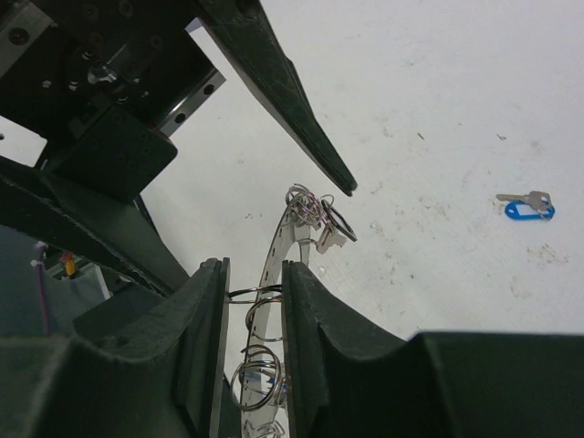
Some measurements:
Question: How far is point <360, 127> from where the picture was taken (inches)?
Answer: About 20.7 in from the camera.

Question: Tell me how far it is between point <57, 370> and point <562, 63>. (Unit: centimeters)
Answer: About 65.7 cm apart.

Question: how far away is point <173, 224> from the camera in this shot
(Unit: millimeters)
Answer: 495 mm or so.

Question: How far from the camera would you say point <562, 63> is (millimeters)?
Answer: 532 mm.

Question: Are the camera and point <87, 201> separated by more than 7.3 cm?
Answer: yes

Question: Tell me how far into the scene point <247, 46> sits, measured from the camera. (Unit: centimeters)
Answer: It's 13.6 cm away.

